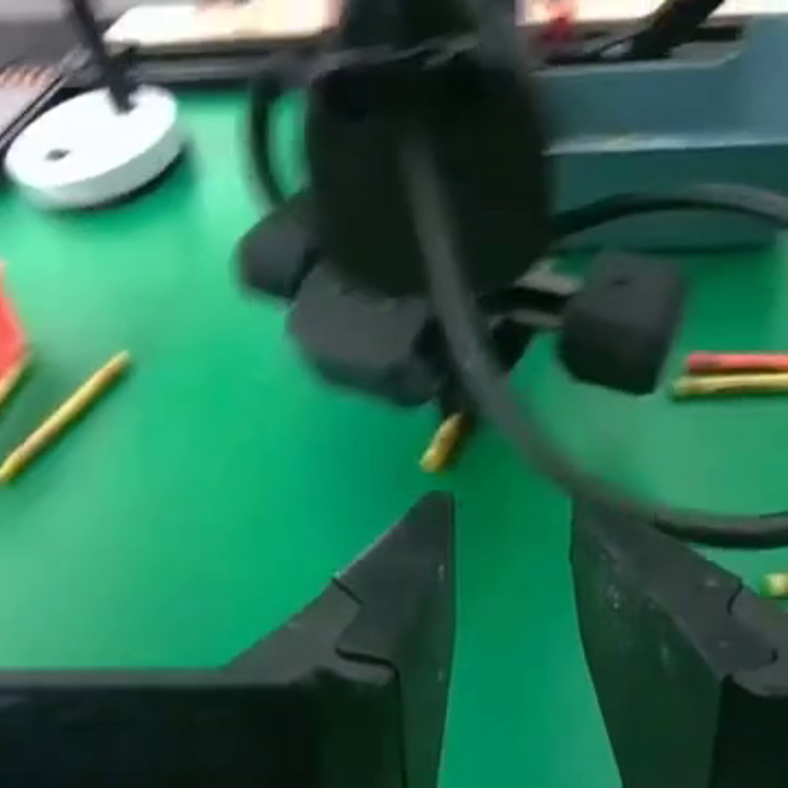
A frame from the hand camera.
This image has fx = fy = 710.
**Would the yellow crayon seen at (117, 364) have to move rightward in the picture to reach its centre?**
yes

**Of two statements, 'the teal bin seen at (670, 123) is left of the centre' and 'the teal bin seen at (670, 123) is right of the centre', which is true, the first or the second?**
the second

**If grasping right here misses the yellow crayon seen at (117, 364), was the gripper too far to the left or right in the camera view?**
right

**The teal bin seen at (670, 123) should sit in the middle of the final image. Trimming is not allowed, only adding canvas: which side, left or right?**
right

